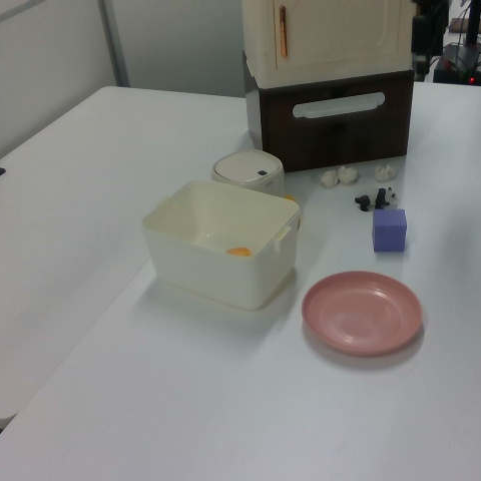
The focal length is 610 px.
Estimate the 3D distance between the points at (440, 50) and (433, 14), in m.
0.111
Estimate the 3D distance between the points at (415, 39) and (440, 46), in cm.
12.7
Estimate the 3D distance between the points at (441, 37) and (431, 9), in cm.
10.4
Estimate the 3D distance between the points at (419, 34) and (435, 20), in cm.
5.1
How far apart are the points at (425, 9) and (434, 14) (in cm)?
2.4
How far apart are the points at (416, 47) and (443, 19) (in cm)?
9.1
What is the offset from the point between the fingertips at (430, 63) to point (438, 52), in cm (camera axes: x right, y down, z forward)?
2.2, -2.8, 2.5
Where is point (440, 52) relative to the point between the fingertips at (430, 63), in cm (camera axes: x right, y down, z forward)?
2.5, -2.7, 2.3
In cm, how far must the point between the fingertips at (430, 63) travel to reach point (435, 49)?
4.4
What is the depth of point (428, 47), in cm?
104.0
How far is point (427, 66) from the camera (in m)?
1.064
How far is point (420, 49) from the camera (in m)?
1.029
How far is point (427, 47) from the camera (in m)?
1.030
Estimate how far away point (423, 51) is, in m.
1.027
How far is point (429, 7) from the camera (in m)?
1.018
